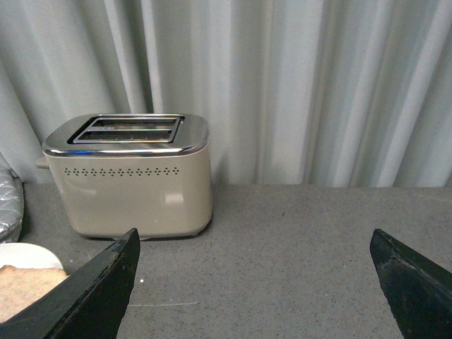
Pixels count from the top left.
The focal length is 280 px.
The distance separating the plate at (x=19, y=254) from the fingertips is 44cm.
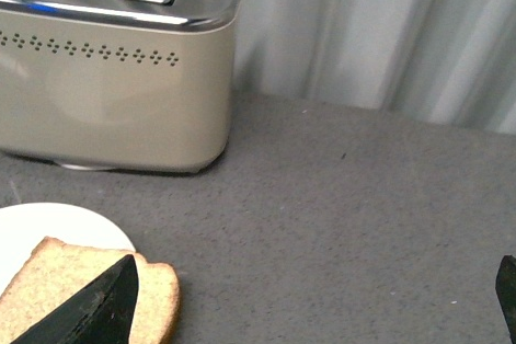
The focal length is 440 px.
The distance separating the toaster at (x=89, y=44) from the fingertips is 31cm.
